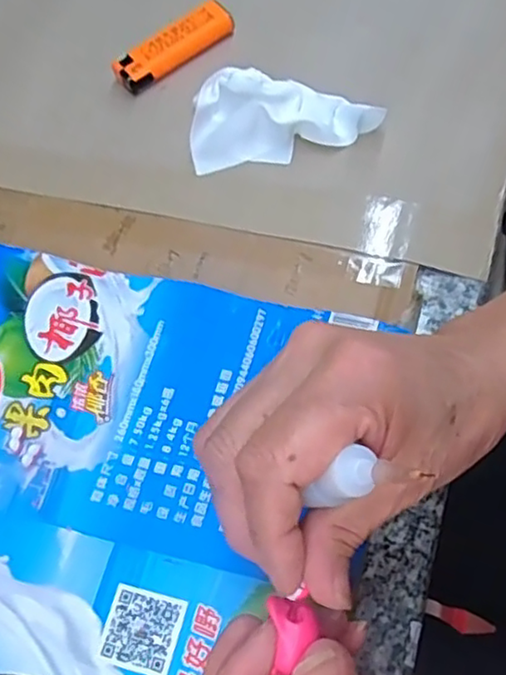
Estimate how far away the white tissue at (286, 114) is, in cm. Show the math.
Endpoints: (189, 137), (386, 111)
Physical size ≈ 11.6 cm
Apparent size = √((386 - 189)² + (137 - 111)²) = 199 px
Focal length ≈ 650 px
Distance from the camera = focal length · physical size / apparent size = 650 · 11.6 / 199 = 37.9 cm
